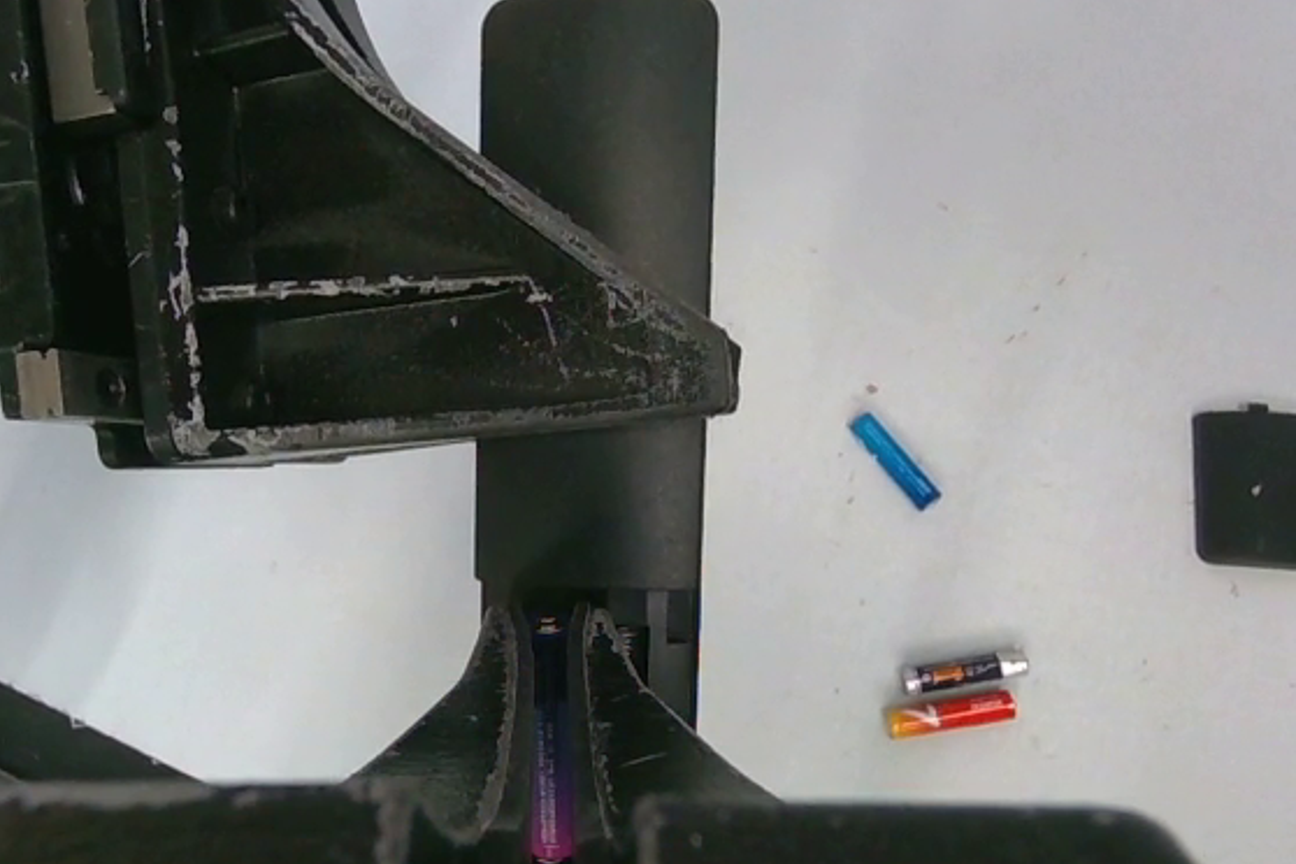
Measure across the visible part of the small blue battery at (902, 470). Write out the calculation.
Physical span ≈ 4.3 cm
Edge pixels: (856, 416), (930, 502)
Apparent span = √((930 − 856)² + (502 − 416)²) = 113 px
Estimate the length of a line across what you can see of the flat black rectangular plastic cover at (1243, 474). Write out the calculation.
Physical span ≈ 5.7 cm
Edge pixels: (1243, 409), (1243, 565)
Apparent span = 565 − 409 = 156 px
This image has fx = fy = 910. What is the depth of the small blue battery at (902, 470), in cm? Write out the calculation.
Depth = focal length × physical span ÷ apparent span = 910 × 4.3 ÷ 113 = 34.6 cm
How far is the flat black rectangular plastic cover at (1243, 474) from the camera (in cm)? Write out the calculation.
Depth = focal length × physical span ÷ apparent span = 910 × 5.7 ÷ 156 = 33.2 cm
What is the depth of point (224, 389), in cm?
13.6
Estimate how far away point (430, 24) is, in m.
0.462
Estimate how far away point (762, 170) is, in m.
0.398
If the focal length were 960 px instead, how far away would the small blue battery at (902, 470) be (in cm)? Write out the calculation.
Depth = focal length × physical span ÷ apparent span = 960 × 4.3 ÷ 113 = 36.5 cm
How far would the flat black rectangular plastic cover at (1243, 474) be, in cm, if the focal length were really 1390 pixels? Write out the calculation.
Depth = focal length × physical span ÷ apparent span = 1390 × 5.7 ÷ 156 = 50.8 cm
